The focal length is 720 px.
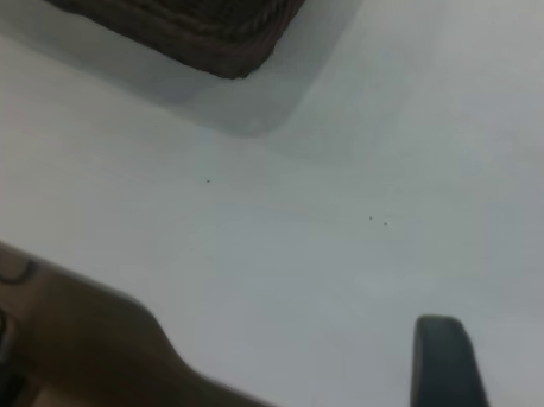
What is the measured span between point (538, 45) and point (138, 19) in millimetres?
277

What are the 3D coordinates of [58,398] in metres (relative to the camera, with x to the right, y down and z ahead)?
(-0.348, 0.319, 1.217)

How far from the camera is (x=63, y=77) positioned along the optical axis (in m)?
0.50

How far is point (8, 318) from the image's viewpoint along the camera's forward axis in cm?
127.8

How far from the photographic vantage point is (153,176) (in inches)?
18.31

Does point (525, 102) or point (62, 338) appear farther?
point (62, 338)

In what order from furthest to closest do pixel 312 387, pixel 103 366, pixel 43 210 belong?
pixel 103 366
pixel 43 210
pixel 312 387

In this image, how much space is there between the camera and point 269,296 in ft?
1.42

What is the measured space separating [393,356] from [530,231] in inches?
4.64

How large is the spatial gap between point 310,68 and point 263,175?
0.287 feet

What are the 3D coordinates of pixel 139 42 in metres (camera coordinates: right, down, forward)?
(-0.090, -0.111, 0.497)

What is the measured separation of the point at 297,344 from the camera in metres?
0.42

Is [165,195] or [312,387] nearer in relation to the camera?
[312,387]

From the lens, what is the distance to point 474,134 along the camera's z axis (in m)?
0.47

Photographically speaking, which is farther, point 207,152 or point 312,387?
point 207,152

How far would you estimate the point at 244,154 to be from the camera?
470mm

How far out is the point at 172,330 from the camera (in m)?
0.43

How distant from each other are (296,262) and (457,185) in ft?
0.38

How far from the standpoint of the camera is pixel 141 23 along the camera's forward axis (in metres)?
0.41

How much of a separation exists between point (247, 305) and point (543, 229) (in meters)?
0.19

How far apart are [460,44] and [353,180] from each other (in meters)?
0.13

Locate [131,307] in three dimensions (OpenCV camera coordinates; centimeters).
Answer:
(-8.5, 6.3, 44.3)

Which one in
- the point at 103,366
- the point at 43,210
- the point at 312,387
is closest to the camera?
the point at 312,387
